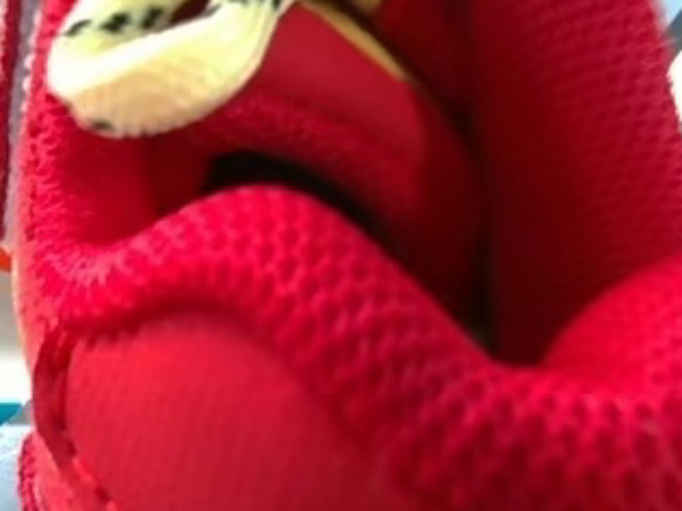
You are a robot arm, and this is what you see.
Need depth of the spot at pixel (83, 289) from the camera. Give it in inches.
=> 2.2 inches
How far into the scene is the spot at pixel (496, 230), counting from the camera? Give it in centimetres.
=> 6.5 centimetres
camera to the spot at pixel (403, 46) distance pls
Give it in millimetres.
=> 65 millimetres
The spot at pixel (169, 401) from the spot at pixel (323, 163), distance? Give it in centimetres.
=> 2.0 centimetres
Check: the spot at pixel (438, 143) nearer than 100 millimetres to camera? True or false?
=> true
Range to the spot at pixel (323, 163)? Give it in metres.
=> 0.062 metres
